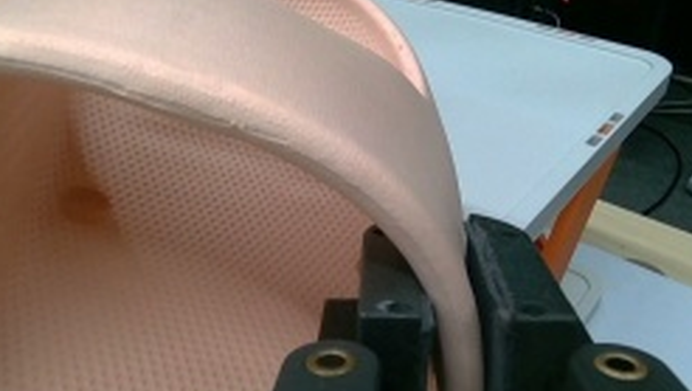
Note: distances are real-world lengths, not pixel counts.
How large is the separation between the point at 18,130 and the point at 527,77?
24.5cm

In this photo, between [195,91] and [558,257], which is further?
[558,257]

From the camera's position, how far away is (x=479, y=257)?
9.1 centimetres

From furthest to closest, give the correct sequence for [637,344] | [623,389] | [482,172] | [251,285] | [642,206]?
[642,206] → [637,344] → [482,172] → [251,285] → [623,389]

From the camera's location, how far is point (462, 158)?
25.3 cm

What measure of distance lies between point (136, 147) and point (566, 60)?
9.70 inches

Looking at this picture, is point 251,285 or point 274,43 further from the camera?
point 251,285

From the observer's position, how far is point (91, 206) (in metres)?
0.18

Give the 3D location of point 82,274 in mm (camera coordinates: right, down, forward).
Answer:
(-70, 21, 166)

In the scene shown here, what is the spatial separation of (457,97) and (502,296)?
0.23 metres

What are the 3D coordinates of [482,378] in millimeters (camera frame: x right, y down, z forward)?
(19, 25, 83)

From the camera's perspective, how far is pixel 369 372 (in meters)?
0.07

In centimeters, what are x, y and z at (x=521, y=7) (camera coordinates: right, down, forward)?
(50.4, -53.9, 174.2)

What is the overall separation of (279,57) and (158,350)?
94 millimetres

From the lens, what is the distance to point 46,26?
77 millimetres

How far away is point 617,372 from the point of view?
6.5 cm

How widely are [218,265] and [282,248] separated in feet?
0.06

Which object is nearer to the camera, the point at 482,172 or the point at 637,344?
the point at 482,172

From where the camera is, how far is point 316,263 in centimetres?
17.1

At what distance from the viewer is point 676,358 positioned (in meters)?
0.37

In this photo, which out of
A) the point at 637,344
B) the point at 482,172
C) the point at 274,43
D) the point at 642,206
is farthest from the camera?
the point at 642,206

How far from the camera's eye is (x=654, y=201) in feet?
5.29

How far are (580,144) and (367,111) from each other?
194 millimetres
